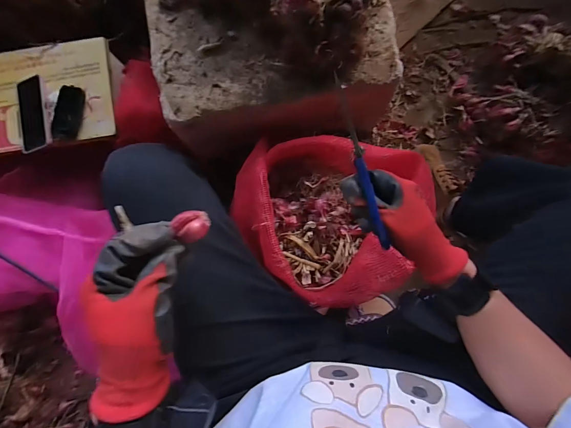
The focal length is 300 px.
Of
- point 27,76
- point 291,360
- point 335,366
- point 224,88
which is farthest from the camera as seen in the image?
point 27,76

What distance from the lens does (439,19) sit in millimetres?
899

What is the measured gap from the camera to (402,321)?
1.414 ft

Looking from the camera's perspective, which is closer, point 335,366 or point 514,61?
point 335,366

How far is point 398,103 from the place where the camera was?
88.7 centimetres

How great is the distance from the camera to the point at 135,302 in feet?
0.777

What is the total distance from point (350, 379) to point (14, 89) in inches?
36.79

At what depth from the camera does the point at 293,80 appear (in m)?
0.529

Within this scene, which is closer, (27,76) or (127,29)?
(27,76)

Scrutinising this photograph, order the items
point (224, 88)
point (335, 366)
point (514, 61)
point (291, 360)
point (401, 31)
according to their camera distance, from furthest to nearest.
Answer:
point (401, 31) → point (514, 61) → point (224, 88) → point (291, 360) → point (335, 366)

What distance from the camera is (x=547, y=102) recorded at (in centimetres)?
82.2

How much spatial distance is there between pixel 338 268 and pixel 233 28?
18.90 inches

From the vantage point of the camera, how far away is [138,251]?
252 mm

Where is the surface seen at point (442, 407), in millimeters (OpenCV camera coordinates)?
(157, 194, 298)

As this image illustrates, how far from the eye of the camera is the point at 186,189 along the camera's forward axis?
370mm

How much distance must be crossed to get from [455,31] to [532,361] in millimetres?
954

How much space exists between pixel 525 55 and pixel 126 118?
103.4 centimetres

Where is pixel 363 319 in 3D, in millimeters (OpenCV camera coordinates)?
(136, 183, 516)

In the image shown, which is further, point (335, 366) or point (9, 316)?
point (9, 316)

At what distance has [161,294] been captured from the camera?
0.245m

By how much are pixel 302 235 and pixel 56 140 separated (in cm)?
59.5

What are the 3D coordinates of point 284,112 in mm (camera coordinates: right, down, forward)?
(-2, -187, 551)

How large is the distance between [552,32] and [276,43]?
774 mm
